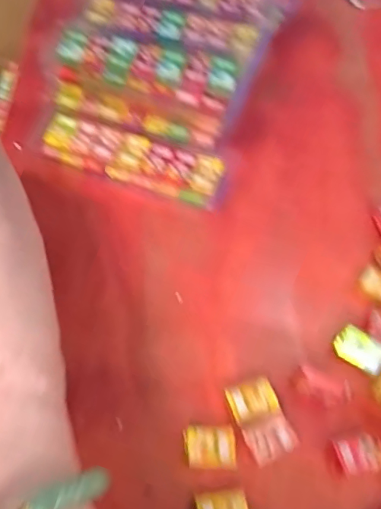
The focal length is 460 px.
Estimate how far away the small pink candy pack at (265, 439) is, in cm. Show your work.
Edges: (247, 450), (291, 425)
True span ≈ 2.6 cm
Apparent span = √((291 - 247)² + (450 - 425)²) = 51 px
Depth = focal length · true span / apparent span = 460 · 2.6 / 51 = 23.5 cm
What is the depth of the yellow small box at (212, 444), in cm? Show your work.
Edges: (183, 446), (236, 446)
True span ≈ 2.8 cm
Apparent span = 236 - 183 = 53 px
Depth = focal length · true span / apparent span = 460 · 2.8 / 53 = 24.3 cm
